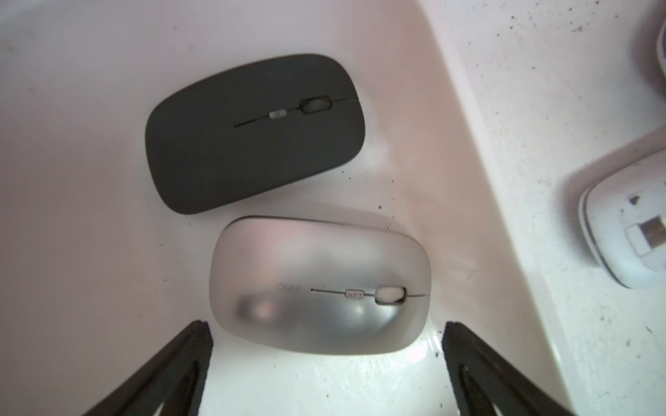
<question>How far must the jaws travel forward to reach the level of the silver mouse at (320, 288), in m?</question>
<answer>~0.016 m</answer>
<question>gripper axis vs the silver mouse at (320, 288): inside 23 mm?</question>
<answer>Yes</answer>
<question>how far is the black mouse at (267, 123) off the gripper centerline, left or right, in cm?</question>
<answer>3.2 cm to the left</answer>
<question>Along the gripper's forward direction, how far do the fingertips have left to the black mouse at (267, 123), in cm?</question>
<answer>~5.2 cm</answer>
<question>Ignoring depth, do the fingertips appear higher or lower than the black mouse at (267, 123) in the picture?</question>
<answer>Lower</answer>
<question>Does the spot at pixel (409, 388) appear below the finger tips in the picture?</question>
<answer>Yes</answer>
